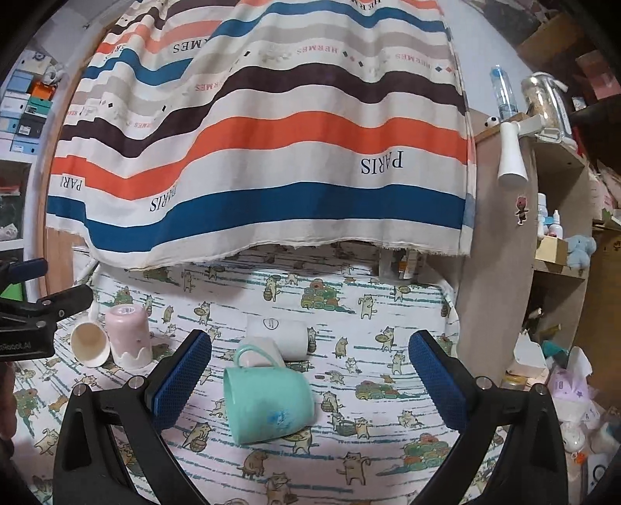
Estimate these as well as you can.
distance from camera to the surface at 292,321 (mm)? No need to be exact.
425

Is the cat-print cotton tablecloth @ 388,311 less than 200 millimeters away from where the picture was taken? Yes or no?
No

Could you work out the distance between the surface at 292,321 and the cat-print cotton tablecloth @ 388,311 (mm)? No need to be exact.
194

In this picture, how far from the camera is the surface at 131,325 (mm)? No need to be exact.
284

